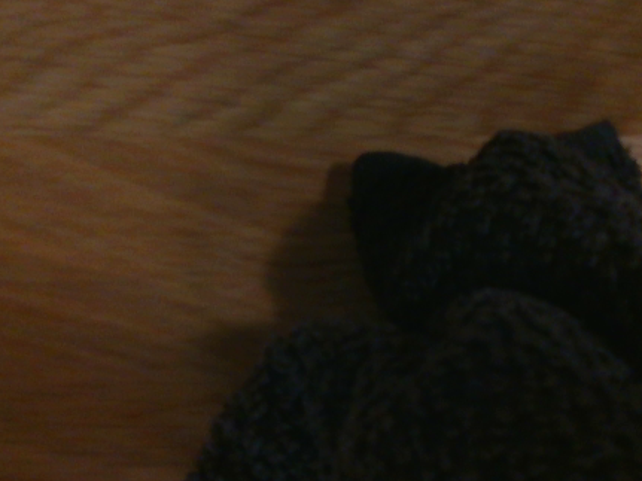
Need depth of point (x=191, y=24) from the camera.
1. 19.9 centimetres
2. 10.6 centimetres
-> 1. 19.9 centimetres
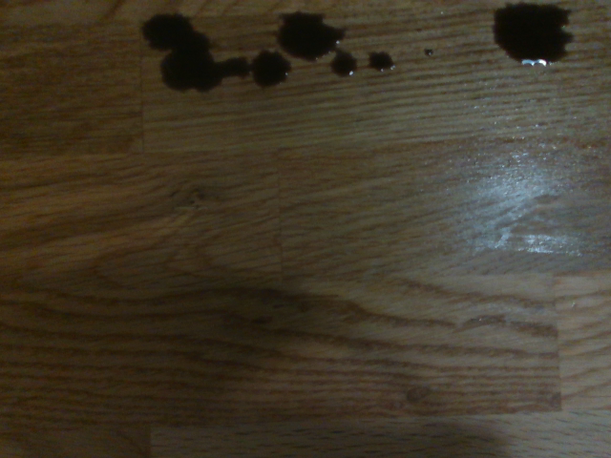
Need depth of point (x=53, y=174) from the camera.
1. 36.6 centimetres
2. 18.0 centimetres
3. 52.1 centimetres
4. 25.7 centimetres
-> 2. 18.0 centimetres
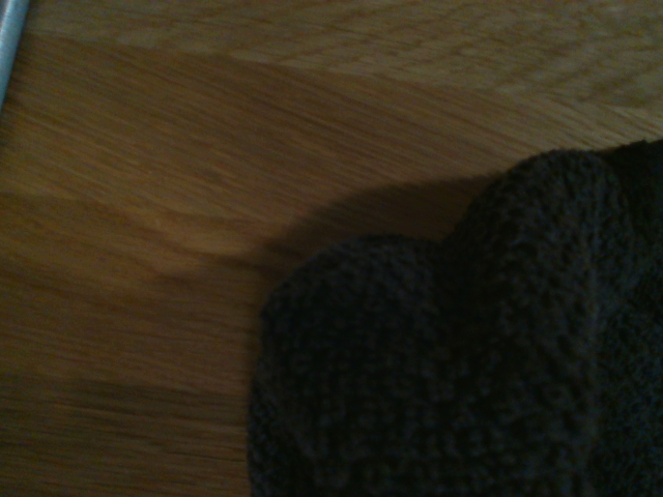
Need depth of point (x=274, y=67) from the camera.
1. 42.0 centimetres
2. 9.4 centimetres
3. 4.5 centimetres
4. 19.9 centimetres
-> 4. 19.9 centimetres
